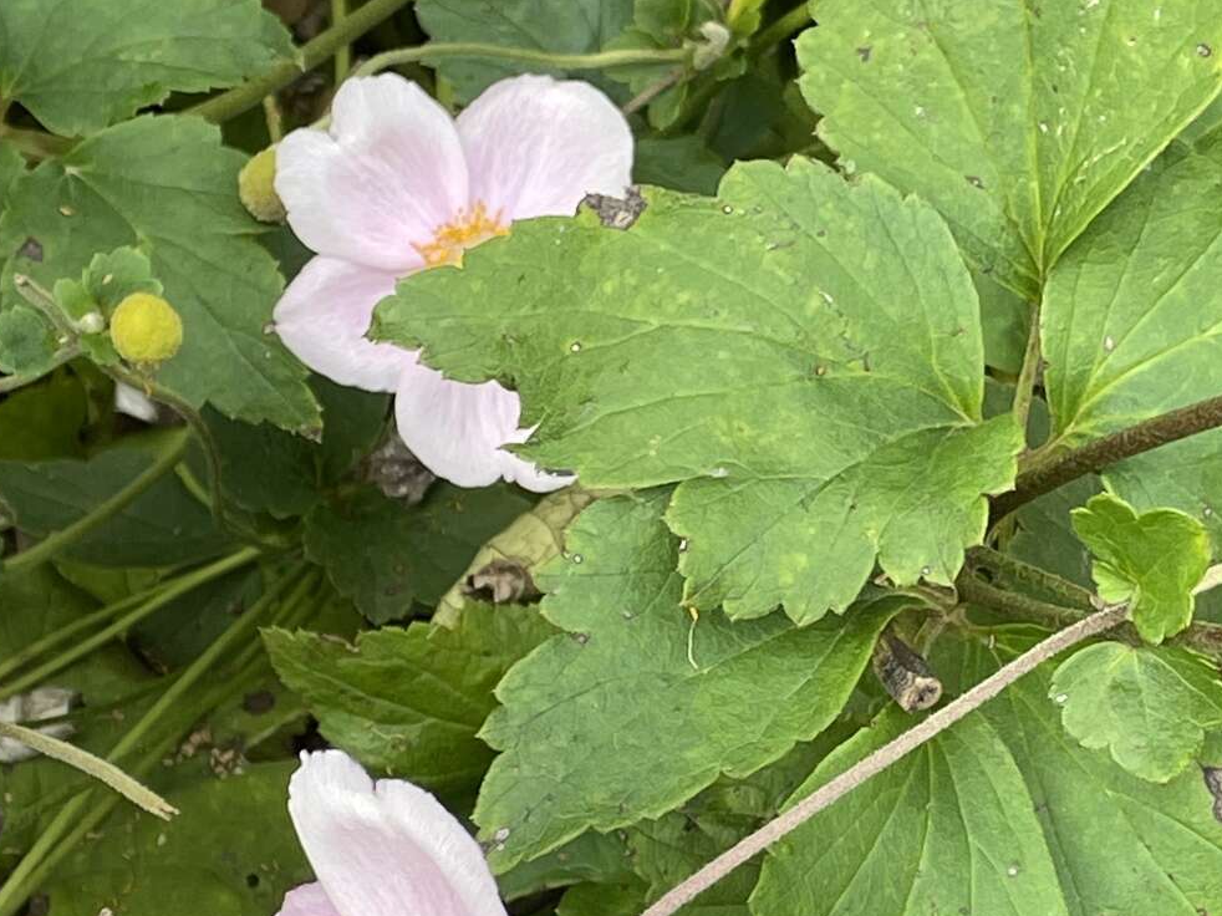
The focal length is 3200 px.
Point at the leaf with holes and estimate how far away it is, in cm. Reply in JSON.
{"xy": [748, 378], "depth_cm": 29.5}
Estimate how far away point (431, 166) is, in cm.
35.2
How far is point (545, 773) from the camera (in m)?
0.292
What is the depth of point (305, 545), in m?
0.386
